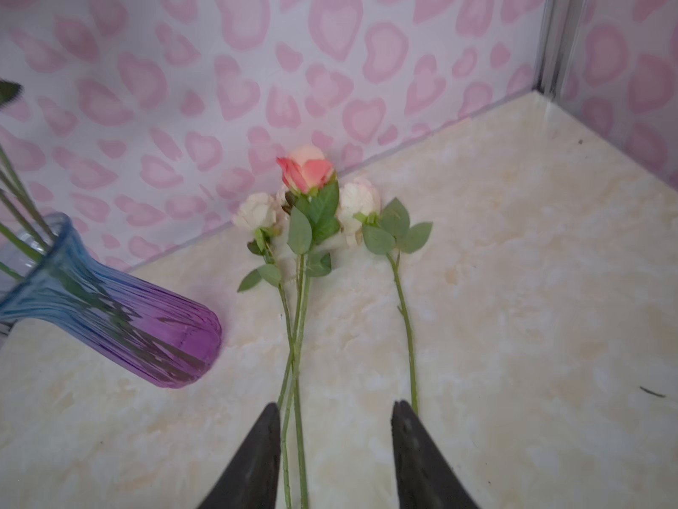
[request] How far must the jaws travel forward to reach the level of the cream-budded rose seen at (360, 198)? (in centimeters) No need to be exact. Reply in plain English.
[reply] The cream-budded rose seen at (360, 198): 31 cm.
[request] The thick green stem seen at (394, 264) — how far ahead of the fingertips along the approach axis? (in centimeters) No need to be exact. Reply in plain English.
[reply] Close to 26 cm.
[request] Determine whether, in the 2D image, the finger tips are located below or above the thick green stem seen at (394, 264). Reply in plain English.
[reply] The finger tips appear below the thick green stem seen at (394, 264) in the 2D image.
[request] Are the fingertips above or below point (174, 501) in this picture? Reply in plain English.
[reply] The fingertips appear above point (174, 501) in the picture.
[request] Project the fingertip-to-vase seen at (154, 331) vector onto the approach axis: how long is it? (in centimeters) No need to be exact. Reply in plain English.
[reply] Around 19 cm forward.
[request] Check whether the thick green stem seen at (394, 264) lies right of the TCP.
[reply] Yes.
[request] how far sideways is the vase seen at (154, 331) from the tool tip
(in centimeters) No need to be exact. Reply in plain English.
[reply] 20 cm left.
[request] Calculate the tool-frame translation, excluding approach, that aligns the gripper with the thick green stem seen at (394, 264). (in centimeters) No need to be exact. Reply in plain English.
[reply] Shift 8 cm right and 8 cm down.
